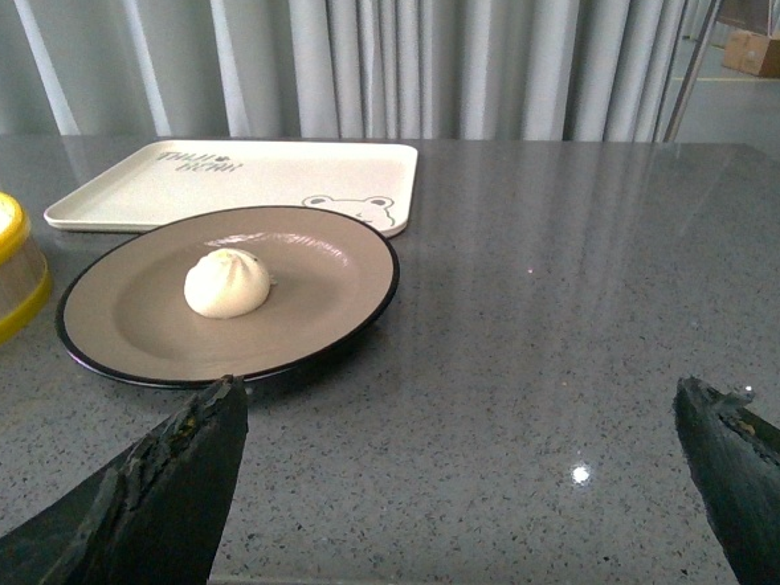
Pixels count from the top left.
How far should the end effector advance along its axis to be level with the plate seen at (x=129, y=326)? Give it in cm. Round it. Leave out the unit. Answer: 20
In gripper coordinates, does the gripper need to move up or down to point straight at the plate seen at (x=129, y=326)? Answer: down
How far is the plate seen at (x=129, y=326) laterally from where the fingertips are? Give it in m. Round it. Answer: 0.19 left
